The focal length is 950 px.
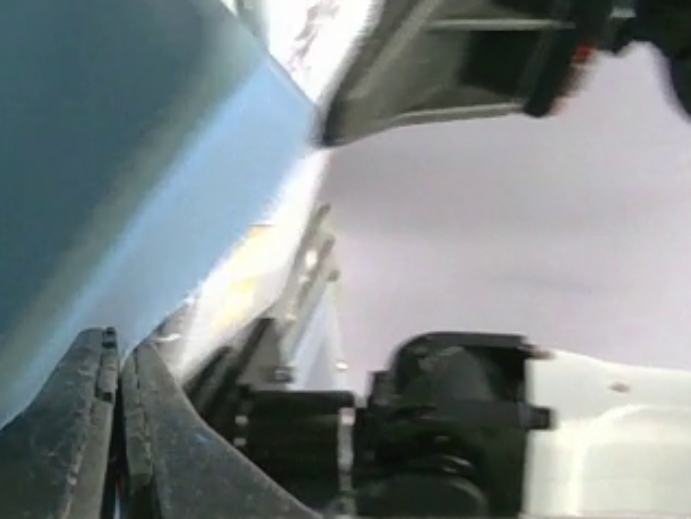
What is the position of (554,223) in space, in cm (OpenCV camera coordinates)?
(14.4, -2.6, 72.4)

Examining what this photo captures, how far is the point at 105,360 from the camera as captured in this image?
121 mm

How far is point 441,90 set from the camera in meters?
0.246

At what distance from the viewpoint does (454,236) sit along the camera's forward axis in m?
0.739

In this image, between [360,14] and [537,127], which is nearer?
[360,14]

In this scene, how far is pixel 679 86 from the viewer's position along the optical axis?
33.5 centimetres

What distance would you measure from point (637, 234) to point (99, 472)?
665 mm

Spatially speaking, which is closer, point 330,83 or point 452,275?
point 330,83

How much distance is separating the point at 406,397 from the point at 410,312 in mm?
313

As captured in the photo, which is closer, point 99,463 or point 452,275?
point 99,463

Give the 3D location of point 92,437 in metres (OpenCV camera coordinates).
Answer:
(-0.027, 0.019, 0.097)

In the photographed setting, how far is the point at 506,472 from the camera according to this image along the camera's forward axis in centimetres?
43.6

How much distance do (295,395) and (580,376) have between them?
135 mm

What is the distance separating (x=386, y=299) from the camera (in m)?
0.766

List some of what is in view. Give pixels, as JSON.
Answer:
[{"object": "blue panel", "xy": [77, 184]}]

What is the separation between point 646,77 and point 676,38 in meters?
0.371

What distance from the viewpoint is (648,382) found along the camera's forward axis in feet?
1.505

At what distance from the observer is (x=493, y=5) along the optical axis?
0.246 meters
